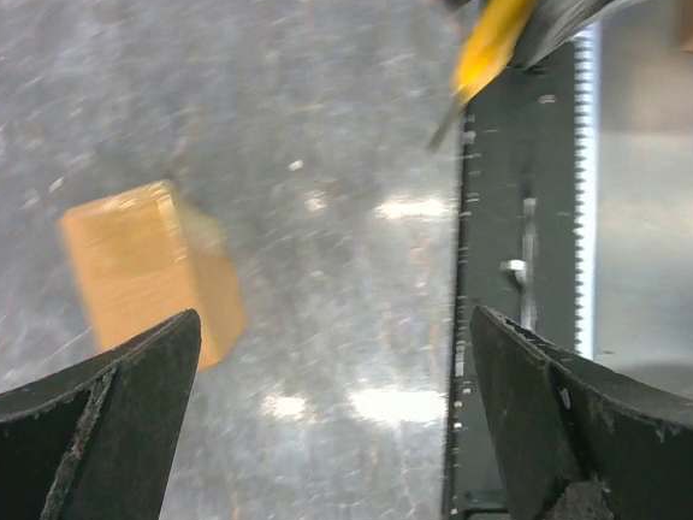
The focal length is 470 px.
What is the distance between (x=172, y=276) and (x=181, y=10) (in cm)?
30.6

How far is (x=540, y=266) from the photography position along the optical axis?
0.440 metres

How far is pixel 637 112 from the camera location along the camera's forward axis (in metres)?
0.464

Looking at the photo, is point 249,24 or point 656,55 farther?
point 656,55

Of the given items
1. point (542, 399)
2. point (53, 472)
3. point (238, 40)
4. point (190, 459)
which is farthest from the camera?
point (238, 40)

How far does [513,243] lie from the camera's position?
1.444 feet

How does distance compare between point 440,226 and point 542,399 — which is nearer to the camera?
point 542,399

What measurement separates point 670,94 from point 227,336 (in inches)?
19.07

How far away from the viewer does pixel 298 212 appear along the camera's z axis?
1.374 feet

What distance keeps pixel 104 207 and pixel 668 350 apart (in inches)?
19.54

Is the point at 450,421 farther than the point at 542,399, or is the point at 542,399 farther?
the point at 450,421

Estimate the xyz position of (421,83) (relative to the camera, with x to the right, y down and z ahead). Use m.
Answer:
(0.070, -0.165, 0.441)

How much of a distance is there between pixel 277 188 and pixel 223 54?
0.130m

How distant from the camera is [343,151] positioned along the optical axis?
42.8 centimetres

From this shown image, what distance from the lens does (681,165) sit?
1.532ft

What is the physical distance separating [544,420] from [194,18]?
0.443 meters

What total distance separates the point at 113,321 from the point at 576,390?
0.204m

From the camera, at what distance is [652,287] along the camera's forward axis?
0.455m

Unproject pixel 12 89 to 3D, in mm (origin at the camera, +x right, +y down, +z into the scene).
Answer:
(-285, -145, 394)

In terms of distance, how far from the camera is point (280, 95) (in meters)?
0.423

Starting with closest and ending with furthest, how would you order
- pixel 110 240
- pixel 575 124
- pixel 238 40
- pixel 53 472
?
pixel 53 472 → pixel 110 240 → pixel 238 40 → pixel 575 124

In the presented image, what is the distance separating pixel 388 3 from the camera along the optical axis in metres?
0.442

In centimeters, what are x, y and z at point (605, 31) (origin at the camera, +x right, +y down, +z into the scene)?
(25.7, -22.6, 46.6)
